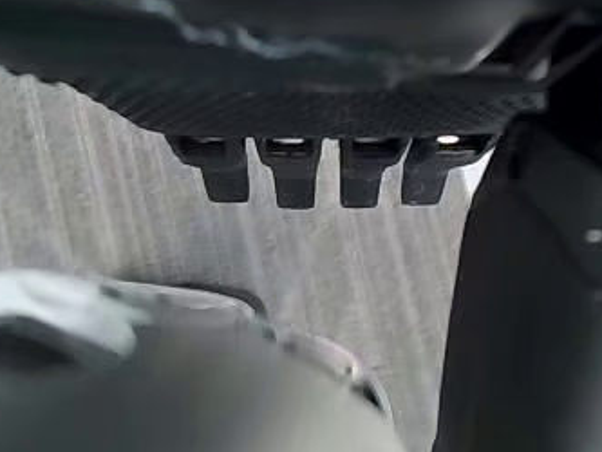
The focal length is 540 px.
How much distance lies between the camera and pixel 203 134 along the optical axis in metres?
0.099

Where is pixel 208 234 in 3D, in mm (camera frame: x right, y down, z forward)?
(-101, 10, 602)

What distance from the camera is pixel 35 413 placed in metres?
0.089

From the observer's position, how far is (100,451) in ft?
0.276

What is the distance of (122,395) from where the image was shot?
0.100 metres

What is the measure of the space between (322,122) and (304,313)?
534 mm

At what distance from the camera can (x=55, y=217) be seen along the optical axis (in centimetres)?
58.4

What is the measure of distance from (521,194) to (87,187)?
1.949ft

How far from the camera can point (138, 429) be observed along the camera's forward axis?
3.57 inches

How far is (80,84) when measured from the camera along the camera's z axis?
7.0 centimetres

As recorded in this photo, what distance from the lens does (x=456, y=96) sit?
0.067m

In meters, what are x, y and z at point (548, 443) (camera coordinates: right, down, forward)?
(0.023, 0.021, 0.048)

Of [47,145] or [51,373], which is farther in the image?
[47,145]

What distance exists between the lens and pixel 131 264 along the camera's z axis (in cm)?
58.5

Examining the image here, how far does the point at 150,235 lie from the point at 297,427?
51.6 cm

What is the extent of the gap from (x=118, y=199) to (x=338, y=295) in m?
0.264

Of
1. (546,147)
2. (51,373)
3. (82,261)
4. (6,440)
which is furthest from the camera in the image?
(82,261)

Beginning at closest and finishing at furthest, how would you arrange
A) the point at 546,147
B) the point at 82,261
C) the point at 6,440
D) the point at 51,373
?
the point at 546,147
the point at 6,440
the point at 51,373
the point at 82,261

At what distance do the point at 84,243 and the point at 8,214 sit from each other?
8.0cm

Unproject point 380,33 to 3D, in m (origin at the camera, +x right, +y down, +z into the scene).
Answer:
(0.008, -0.018, 0.052)

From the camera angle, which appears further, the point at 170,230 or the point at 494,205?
the point at 170,230

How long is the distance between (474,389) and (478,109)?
36 mm

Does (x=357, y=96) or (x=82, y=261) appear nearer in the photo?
(x=357, y=96)
